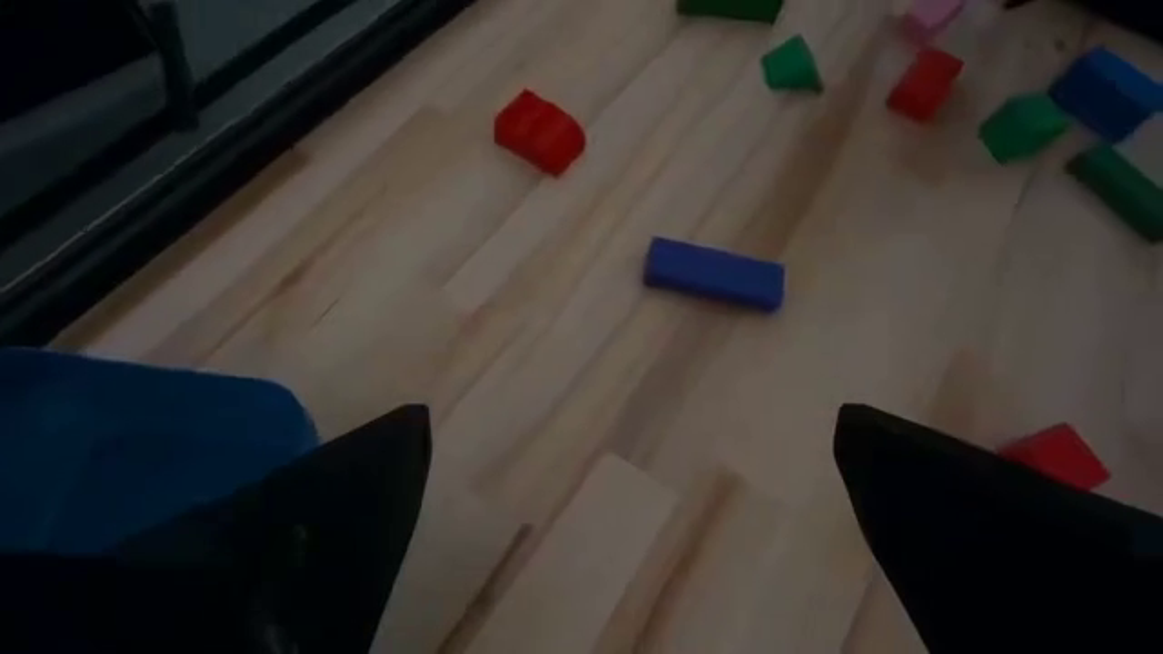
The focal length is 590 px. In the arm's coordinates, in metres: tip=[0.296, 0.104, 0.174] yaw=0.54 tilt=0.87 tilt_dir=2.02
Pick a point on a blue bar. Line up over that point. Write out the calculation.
Blue bar: at (713, 273)
Where the gripper would land: (565, 569)
Gap right in the picture ≈ 0.075 m
Gap up in the picture ≈ 0.147 m
Picture right, in the arm's axes = (cos(yaw), sin(yaw)) = (cos(0.54), sin(0.54)) = (0.858, 0.514)
Picture up, in the arm's axes = (-sin(yaw), cos(yaw)) = (-0.514, 0.858)
Move = gap right * picture right + gap up * picture up = 0.075 * (0.858, 0.514) + 0.147 * (-0.514, 0.858) = (-0.011, 0.165) m
Goal = tip + move = (0.296, 0.104) + (-0.011, 0.165) = (0.285, 0.269) m
Distance to move = sqrt((-0.011)^2 + 0.165^2) = 0.165 m
Lined up before the move (within 0.02 m)? 0.165 >= 0.02, so no
